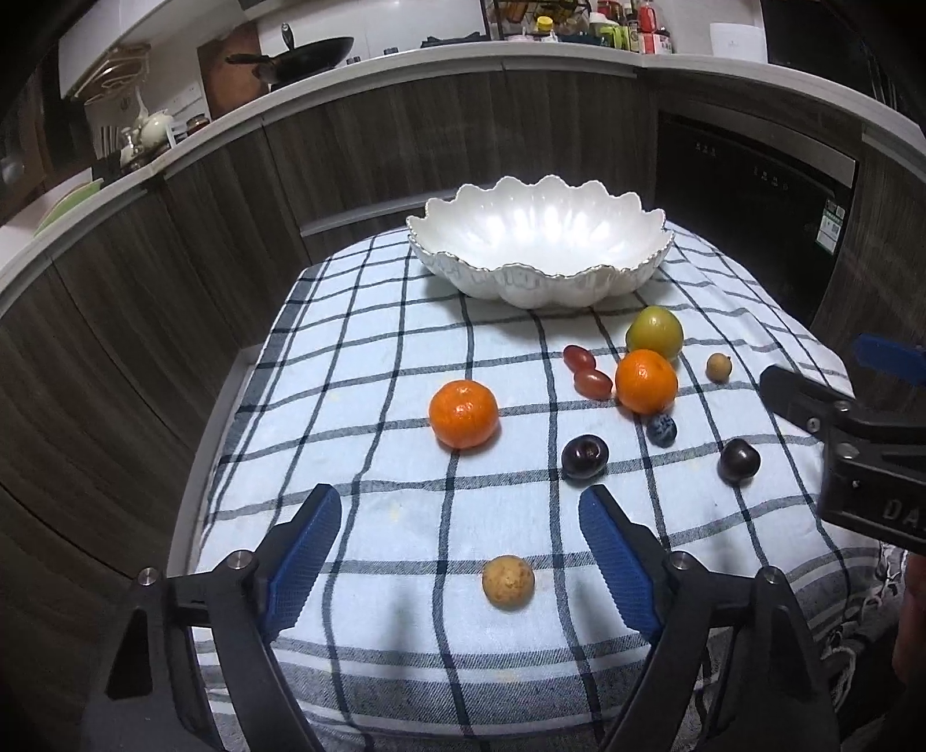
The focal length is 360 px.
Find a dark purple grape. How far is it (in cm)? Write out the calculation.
Location: (583, 458)
Edge pixels: (585, 434), (585, 479)
Size in the image = 479 - 434 = 45 px
Actual size ≈ 2.5 cm
Depth = focal length × actual size / size in the image = 360 × 2.5 / 45 = 20.0 cm
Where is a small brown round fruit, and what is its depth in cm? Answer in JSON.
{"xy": [506, 575], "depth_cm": 15.0}
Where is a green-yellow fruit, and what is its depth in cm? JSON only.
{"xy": [654, 330], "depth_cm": 22.5}
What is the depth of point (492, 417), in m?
0.217
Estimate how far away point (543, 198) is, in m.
0.418
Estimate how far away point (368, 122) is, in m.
0.627
